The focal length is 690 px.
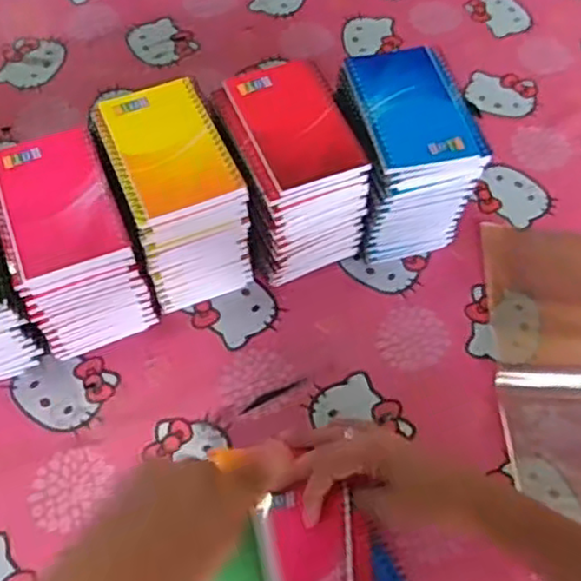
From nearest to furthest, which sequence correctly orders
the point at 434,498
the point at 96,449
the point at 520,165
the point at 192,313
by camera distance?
the point at 434,498
the point at 96,449
the point at 192,313
the point at 520,165

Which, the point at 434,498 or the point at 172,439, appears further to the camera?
the point at 172,439

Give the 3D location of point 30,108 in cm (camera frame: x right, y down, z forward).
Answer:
(-29.4, -20.6, 76.3)

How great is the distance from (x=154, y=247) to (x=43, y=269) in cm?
8.7

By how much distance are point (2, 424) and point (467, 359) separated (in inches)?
16.22

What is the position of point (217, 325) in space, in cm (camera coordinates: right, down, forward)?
(-6.8, 3.1, 64.5)

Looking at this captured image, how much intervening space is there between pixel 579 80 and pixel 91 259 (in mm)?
627

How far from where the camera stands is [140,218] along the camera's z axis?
20.86 inches

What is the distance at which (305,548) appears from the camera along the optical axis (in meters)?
0.53

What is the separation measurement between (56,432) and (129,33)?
0.50 m

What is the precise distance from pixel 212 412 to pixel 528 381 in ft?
0.94

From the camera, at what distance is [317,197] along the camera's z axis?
1.856 feet

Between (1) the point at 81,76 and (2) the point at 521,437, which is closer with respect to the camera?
(2) the point at 521,437

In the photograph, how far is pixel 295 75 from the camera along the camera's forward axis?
0.60 m

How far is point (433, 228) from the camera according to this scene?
0.66 meters

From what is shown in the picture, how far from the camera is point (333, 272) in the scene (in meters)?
0.68

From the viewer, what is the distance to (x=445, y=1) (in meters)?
0.89

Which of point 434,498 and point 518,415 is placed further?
point 518,415

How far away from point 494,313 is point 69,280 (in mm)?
389

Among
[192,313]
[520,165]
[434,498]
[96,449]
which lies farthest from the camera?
[520,165]

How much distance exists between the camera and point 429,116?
22.93 inches

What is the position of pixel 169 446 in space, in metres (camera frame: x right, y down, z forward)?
(-0.101, 0.130, 0.592)

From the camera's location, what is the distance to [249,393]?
61.5 cm
